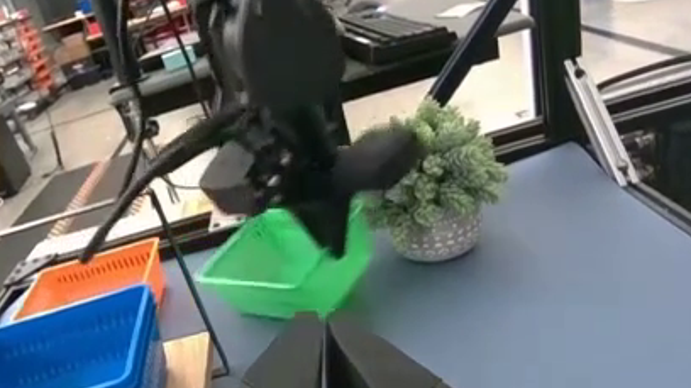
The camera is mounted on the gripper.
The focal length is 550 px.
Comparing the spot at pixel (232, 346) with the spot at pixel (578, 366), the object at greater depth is the spot at pixel (232, 346).
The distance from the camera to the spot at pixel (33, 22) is 4455 millimetres.
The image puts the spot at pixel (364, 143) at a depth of 408 millimetres.
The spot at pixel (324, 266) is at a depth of 484 millimetres.
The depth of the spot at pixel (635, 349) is 395 millimetres.
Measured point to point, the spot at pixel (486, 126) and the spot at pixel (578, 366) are 430 millimetres apart.
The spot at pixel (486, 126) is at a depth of 766 millimetres.
